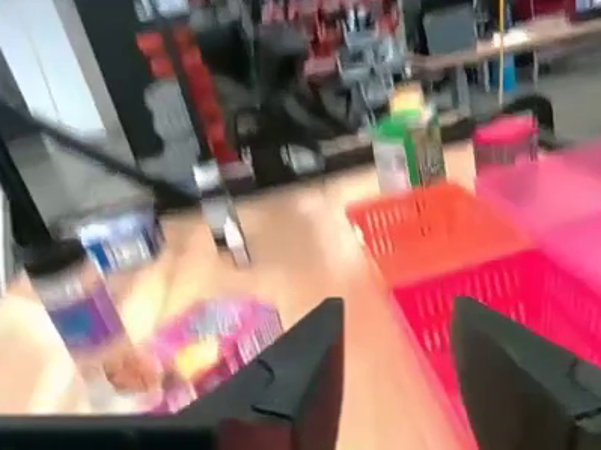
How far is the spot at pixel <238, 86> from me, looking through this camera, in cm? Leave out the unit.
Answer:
57.5
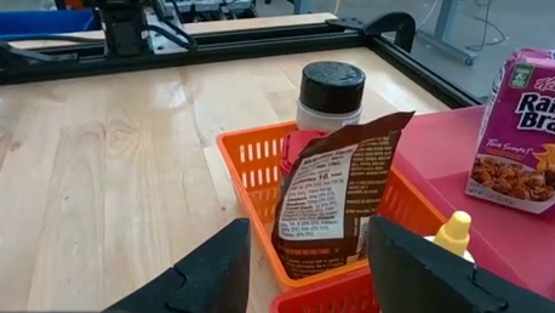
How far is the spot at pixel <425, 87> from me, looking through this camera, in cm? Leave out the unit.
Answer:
51.1
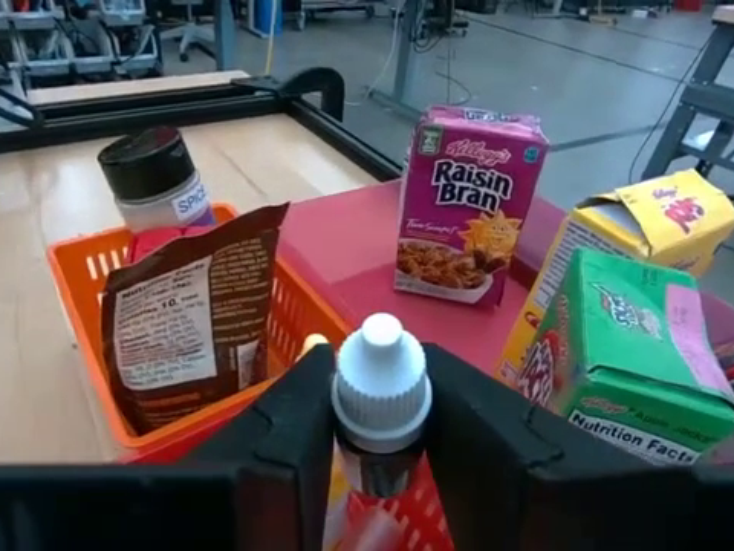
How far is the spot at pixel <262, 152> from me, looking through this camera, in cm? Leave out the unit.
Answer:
51.8
